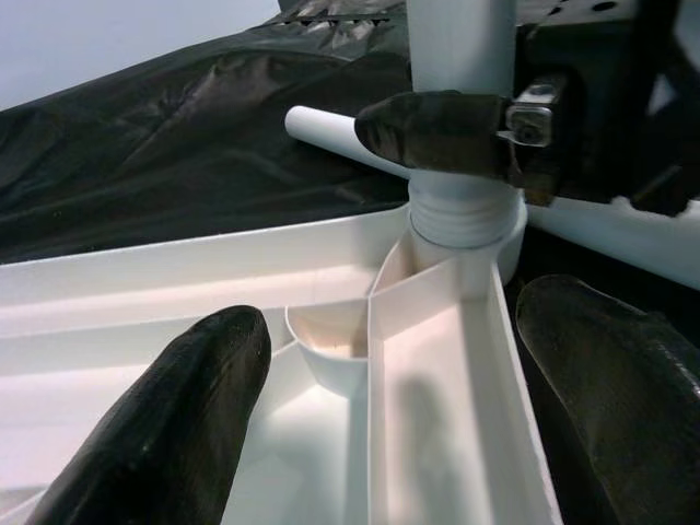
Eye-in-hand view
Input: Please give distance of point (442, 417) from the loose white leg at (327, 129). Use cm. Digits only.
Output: 20.3
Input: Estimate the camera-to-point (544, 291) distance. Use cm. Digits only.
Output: 8.7
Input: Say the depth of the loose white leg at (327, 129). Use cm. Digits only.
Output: 29.7
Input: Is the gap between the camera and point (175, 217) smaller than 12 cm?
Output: No
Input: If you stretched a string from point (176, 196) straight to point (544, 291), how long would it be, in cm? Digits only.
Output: 27.4
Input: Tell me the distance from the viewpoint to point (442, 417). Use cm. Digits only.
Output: 16.6
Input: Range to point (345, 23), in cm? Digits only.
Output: 42.5
